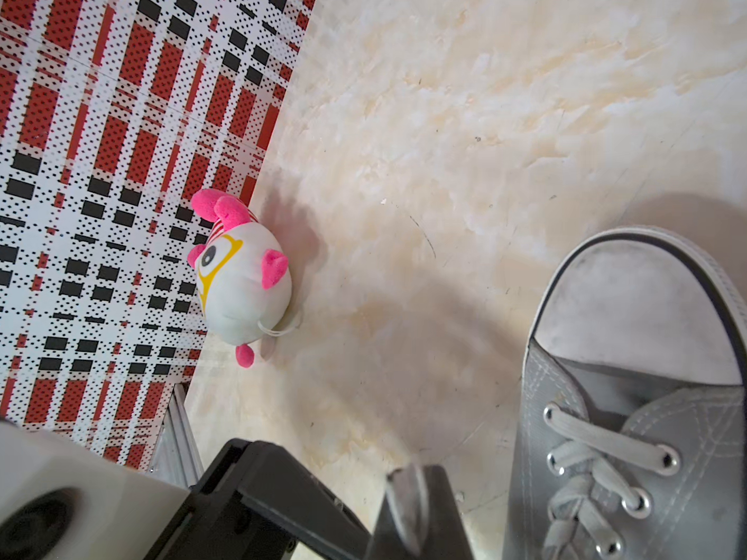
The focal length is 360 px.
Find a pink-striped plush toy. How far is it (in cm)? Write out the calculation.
Position in the image: (240, 283)
Edges: (220, 191), (260, 339)
Size in the image = sqrt((260 - 220)^2 + (339 - 191)^2) = 153 px
Real size: about 16.0 cm
Distance = focal length * real size / size in the image = 360 * 16.0 / 153 = 37.6 cm
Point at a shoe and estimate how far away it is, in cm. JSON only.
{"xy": [644, 421], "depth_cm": 12.1}
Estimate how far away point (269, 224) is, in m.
0.48
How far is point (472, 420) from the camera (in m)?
0.21
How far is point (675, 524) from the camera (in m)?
0.12
